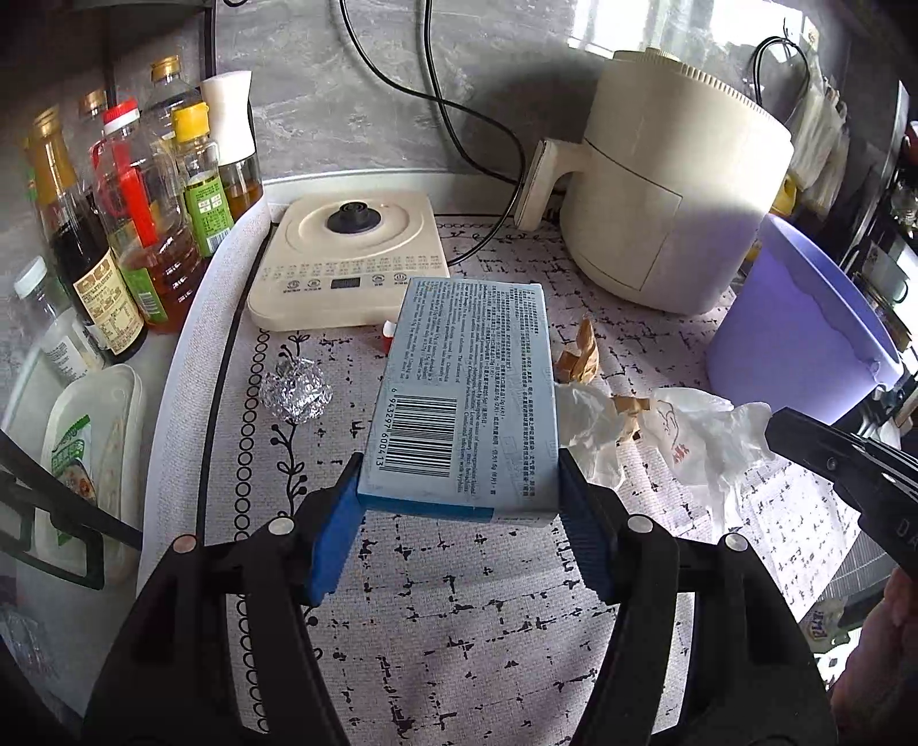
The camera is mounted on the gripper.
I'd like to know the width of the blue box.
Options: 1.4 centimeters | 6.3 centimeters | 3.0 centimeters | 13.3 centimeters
6.3 centimeters
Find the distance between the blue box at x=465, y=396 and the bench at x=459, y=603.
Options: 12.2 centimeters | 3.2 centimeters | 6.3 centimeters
12.2 centimeters
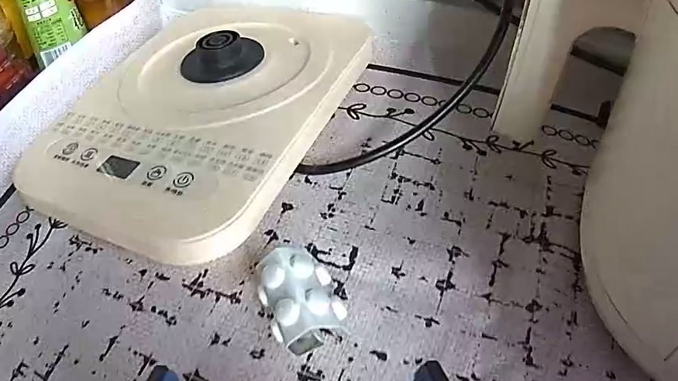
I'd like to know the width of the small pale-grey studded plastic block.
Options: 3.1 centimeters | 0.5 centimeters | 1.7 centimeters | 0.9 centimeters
3.1 centimeters
